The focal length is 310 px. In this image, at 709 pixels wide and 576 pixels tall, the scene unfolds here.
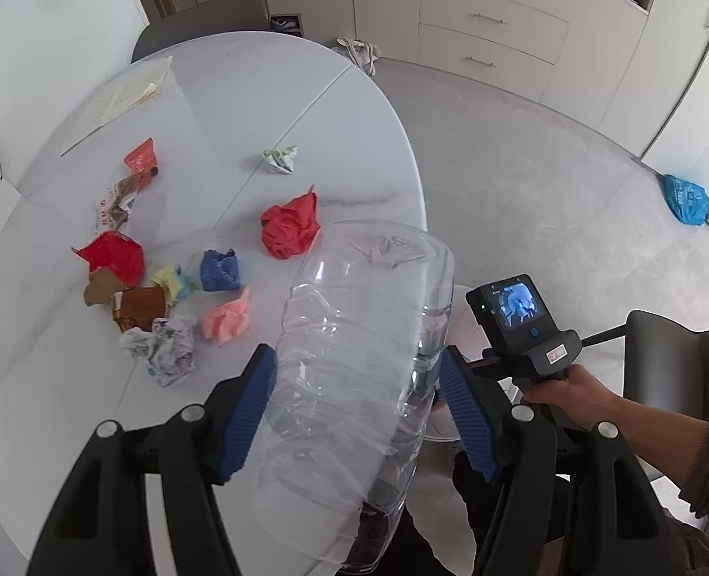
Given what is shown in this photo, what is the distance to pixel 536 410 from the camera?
0.068m

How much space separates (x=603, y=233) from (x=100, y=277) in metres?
1.679

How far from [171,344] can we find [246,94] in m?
0.393

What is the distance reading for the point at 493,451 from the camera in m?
0.062

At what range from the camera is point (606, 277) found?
1028 mm

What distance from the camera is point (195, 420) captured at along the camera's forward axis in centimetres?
6.6

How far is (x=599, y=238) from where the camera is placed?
3.591ft

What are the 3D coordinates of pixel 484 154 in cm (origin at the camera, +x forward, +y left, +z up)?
(128.7, -61.2, 62.6)

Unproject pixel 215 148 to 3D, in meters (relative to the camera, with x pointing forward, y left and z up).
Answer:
(0.355, 0.184, 0.183)

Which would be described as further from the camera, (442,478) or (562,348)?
(442,478)

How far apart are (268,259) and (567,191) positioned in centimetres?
148.4

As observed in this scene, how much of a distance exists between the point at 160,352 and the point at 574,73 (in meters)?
2.021

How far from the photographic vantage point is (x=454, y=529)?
76.7 centimetres

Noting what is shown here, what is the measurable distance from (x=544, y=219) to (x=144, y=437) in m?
1.426

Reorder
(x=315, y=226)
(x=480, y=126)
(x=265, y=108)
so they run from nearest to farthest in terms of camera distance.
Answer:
(x=315, y=226) < (x=265, y=108) < (x=480, y=126)

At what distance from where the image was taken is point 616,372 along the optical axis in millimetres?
898

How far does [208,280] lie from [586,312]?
4.197ft

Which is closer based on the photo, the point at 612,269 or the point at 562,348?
the point at 562,348

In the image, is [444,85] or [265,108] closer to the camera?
[265,108]

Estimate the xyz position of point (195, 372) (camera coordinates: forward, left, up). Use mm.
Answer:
(252, 145, -78)

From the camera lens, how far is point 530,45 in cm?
108.4

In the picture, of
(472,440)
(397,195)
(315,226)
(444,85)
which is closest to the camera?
(472,440)

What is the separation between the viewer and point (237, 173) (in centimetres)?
33.3
